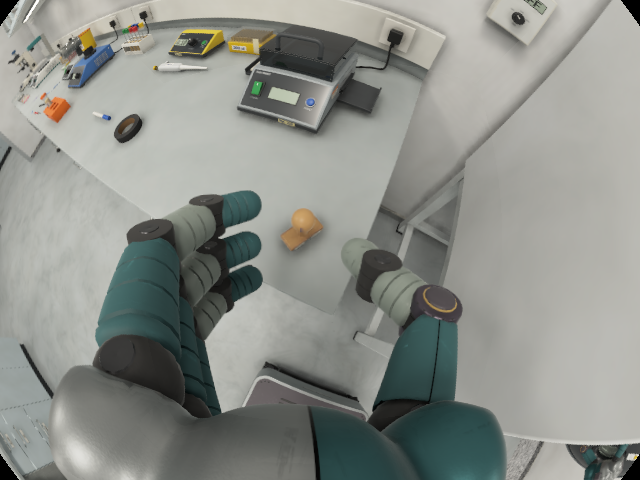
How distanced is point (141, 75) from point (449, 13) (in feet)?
2.99

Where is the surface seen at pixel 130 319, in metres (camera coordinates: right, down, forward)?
(-0.056, 0.023, 0.049)

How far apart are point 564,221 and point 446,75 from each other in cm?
52.3

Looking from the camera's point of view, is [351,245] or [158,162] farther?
[158,162]

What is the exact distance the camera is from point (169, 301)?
7.0cm

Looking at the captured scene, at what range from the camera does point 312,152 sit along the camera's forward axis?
1.340 feet

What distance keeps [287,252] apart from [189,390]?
28.6 cm

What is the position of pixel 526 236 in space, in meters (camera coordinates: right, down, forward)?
(0.386, -0.007, 0.312)

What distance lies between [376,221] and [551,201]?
3.584 feet

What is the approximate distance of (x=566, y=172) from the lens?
23.0cm

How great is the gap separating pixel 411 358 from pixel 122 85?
95.7 cm

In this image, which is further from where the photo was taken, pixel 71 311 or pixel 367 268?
pixel 71 311

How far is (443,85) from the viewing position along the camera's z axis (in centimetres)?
52.2

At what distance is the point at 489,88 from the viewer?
1.445 ft

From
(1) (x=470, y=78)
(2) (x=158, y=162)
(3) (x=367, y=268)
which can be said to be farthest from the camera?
(1) (x=470, y=78)

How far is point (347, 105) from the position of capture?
0.46m

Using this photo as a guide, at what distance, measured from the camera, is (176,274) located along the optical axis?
9.0 centimetres

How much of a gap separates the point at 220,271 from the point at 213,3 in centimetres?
93.5

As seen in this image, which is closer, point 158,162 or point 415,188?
point 158,162

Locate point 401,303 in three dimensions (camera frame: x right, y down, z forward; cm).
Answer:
(5.2, 4.0, 13.7)

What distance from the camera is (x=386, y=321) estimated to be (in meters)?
1.19

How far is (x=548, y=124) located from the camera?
284 millimetres

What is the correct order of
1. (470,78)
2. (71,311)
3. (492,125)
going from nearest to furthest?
1. (470,78)
2. (492,125)
3. (71,311)
